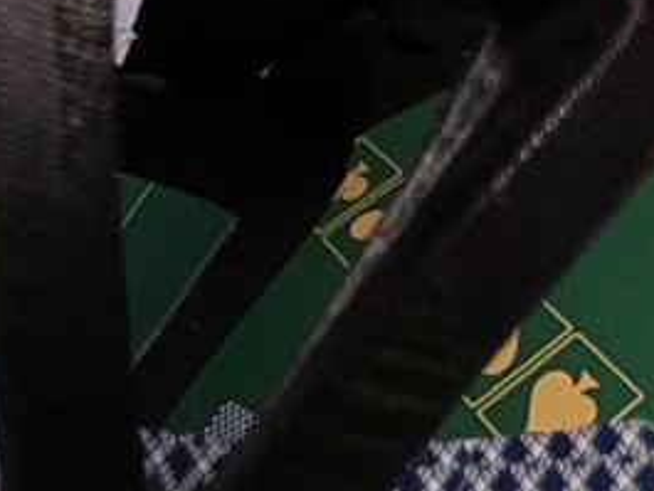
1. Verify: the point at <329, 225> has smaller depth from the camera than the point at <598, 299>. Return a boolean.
false
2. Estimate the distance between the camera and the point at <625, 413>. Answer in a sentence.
The camera is 311 mm from the point at <625, 413>.
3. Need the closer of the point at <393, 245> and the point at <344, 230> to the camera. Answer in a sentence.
Pretty sure it's the point at <393, 245>.
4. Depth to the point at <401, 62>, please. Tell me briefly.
About 128 mm from the camera.
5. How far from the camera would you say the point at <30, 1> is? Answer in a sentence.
I'd say 46 mm.
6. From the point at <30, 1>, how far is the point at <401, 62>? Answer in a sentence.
They're about 88 mm apart.
